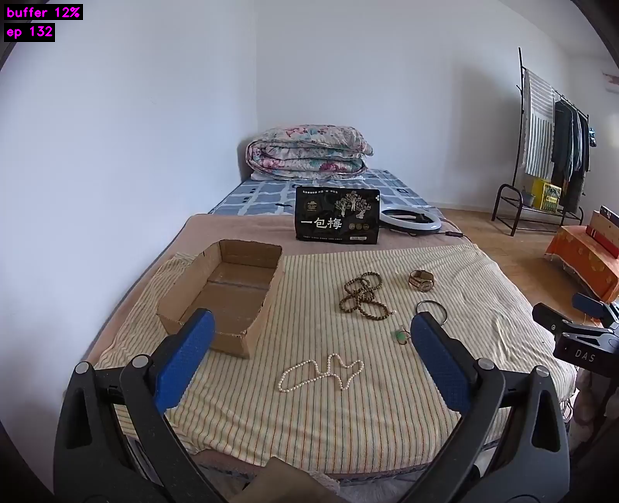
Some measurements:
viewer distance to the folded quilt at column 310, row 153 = 131.6 cm
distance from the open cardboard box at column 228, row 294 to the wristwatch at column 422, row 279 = 42.7 cm
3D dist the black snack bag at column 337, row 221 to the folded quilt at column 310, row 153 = 81.2 cm
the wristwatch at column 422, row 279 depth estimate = 50.8 cm
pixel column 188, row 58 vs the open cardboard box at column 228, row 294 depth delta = 11.7 cm
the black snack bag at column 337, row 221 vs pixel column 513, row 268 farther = pixel column 513, row 268
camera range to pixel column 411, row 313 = 41.8 cm
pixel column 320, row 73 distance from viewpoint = 145.4 cm
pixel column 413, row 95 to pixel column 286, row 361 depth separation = 116.8 cm
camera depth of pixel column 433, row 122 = 159.5 cm
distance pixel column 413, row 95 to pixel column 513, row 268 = 147.4 cm
